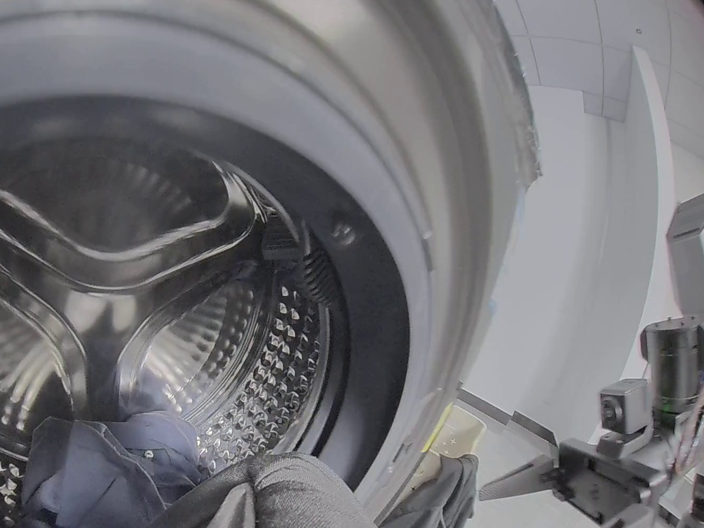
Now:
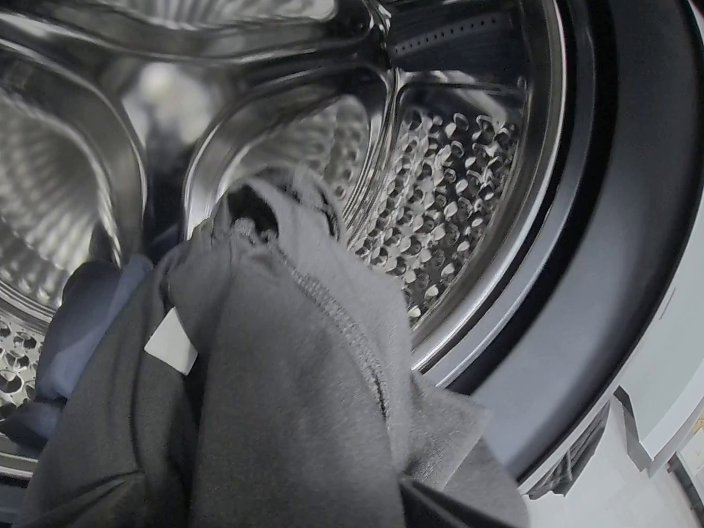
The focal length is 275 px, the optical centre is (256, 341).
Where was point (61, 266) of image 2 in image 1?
[28, 408]
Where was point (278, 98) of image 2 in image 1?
[181, 297]
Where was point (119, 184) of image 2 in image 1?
[73, 362]
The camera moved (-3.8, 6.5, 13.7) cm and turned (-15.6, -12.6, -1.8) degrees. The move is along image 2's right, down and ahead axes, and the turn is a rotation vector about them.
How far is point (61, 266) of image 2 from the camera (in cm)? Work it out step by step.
Match in image 1: (28, 408)
Lens distortion: too large to triangulate
Estimated depth ≈ 23.6 cm
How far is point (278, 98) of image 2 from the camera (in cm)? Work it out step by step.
Match in image 1: (181, 297)
Lens distortion: too large to triangulate
Estimated depth ≈ 19.7 cm
